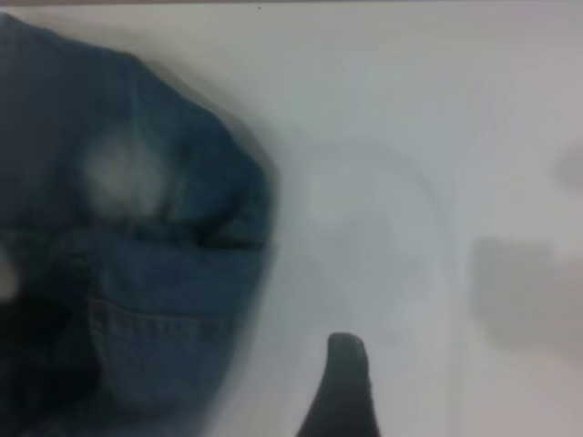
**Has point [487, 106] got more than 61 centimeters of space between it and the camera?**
No.

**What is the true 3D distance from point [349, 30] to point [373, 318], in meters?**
Approx. 0.176 meters.

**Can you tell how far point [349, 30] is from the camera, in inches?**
Approx. 13.5 inches.

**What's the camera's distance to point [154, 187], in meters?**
Approx. 0.370 meters.

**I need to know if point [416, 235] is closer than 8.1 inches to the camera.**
No.

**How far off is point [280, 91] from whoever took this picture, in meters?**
Approx. 0.356 meters.

